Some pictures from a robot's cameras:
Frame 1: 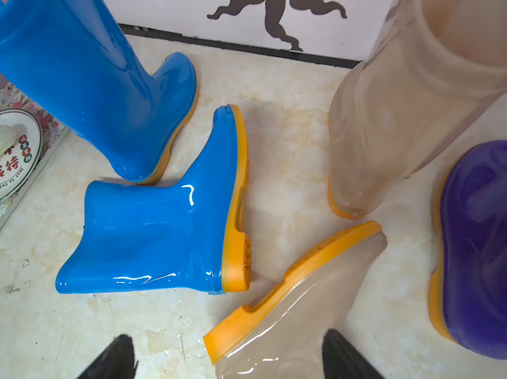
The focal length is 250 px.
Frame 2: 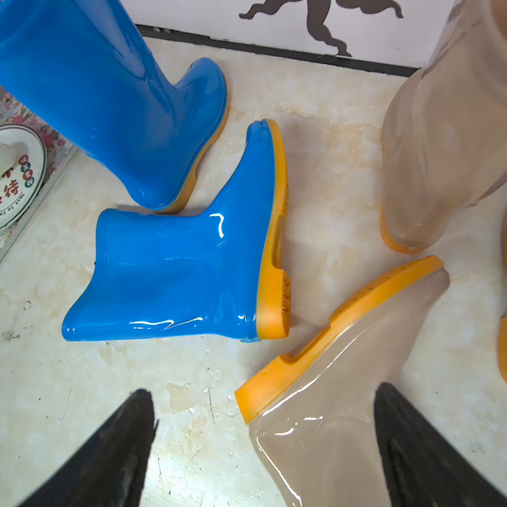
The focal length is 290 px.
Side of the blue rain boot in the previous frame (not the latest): left.
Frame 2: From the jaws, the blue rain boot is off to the left as seen in the photo.
